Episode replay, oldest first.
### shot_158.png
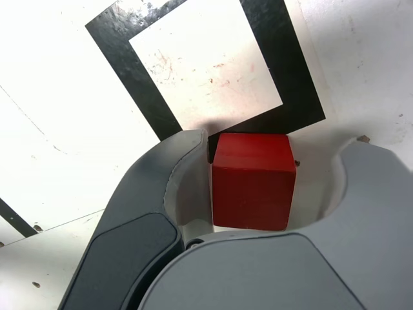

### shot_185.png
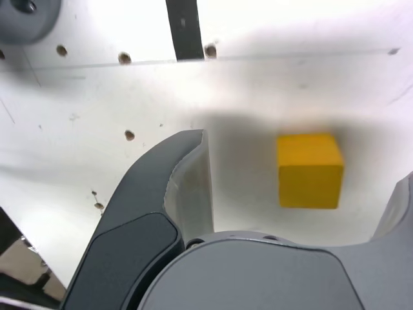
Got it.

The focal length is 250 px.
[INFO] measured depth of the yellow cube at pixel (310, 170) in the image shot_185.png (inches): 6.4
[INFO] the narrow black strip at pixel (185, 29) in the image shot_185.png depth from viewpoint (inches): 6.5
